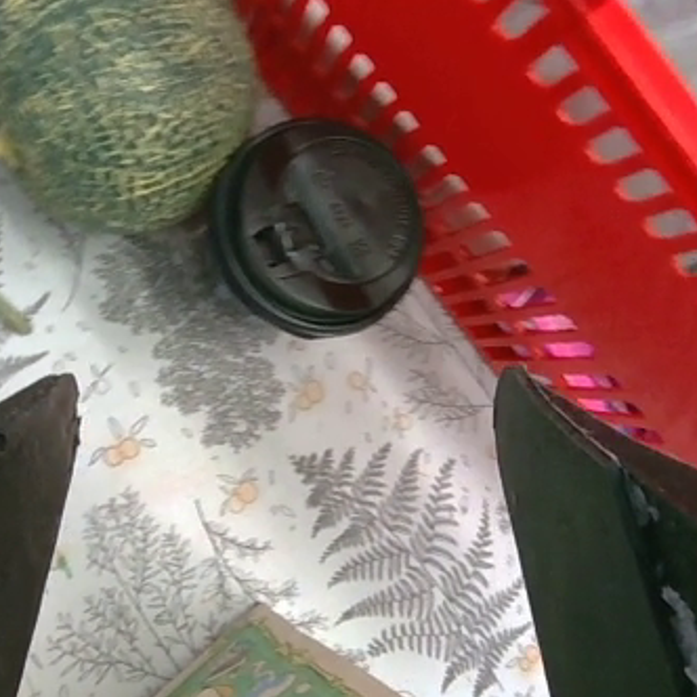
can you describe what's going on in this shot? a gripper's two dark fingers reach in from the sides over a white surface printed with ferns and little bees. near the top there's a green netted melon, a cup with a black lid and a red plastic basket with something shiny and pink inside. the corner of a green patterned item with a tan border pokes in at the bottom.
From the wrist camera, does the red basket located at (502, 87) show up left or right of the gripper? right
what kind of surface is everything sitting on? a white cloth or covering with a plant and bee print
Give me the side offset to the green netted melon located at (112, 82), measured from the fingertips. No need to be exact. left 6 centimetres
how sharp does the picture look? a bit soft and grainy
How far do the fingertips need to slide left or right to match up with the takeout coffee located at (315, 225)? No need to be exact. right 1 centimetre
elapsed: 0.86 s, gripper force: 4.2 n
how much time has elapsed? 0.86 seconds have elapsed.
